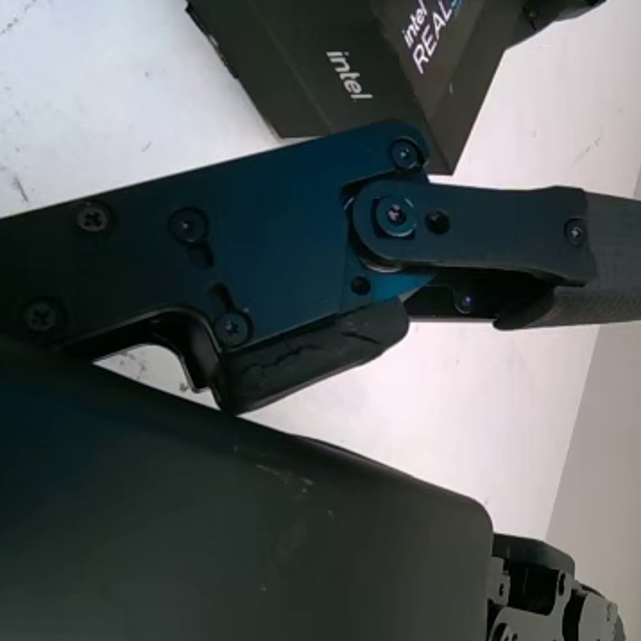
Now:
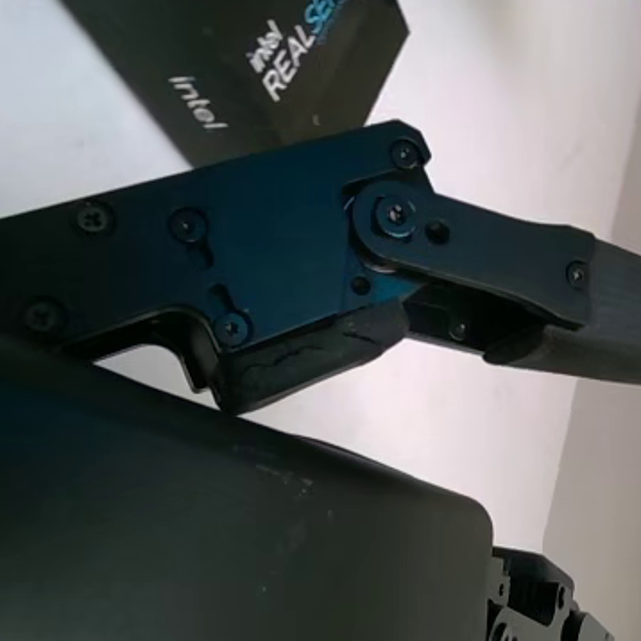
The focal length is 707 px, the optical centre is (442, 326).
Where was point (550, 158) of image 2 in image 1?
[570, 146]
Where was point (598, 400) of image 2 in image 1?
[609, 390]
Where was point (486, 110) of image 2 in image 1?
[511, 92]
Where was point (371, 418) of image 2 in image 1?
[395, 372]
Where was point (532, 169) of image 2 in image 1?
[553, 155]
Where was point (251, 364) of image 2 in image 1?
on the gripper
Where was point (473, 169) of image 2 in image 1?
[498, 147]
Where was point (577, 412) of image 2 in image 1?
[587, 402]
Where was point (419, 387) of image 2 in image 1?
[440, 351]
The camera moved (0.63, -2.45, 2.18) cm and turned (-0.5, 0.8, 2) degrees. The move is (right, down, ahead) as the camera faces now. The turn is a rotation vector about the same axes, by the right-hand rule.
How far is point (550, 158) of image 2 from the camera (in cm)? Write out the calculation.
Same point in image 1: (570, 146)
Lens distortion: small
Corrected for the turn = (570, 146) rotated by (0.5, -0.8, -2) degrees = (554, 136)
Disparity in y = 136 − 158 = -22 px
Pixels from centre = 136 − 326 = -190 px
Depth = (focal length × move down − pixels from centre × move ahead) / disparity = (707 × (-2.45) − (-190) × 2.18) / (-22) = (-1732.15 − (-414.2)) / (-22) = -1317.95 / (-22) = 59.9 cm
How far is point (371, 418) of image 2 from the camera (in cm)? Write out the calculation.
Same point in image 1: (395, 372)
Lens distortion: small
Corrected for the turn = (395, 372) rotated by (0.5, -0.8, -2) degrees = (387, 368)
Disparity in y = 368 − 418 = -50 px
Pixels from centre = 368 − 326 = 42 px
Depth = (focal length × move down − pixels from centre × move ahead) / disparity = (707 × (-2.45) − 42 × 2.18) / (-50) = (-1732.15 − 91.56) / (-50) = -1823.71 / (-50) = 36.5 cm
